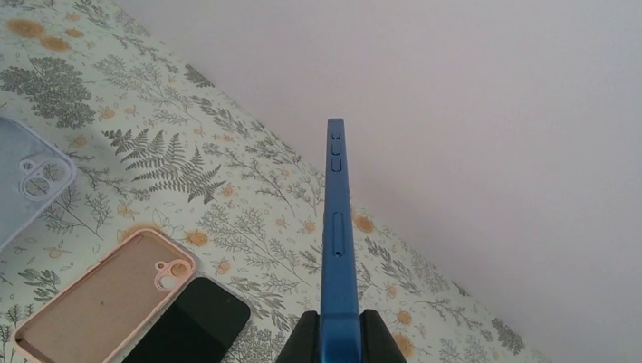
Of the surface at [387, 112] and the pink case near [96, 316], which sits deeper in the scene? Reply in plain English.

The surface at [387, 112], it's more distant.

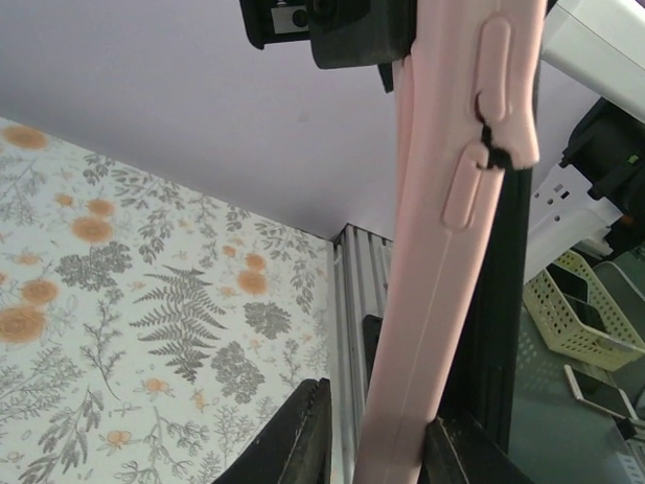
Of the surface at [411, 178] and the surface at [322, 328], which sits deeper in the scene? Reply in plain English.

The surface at [322, 328], it's more distant.

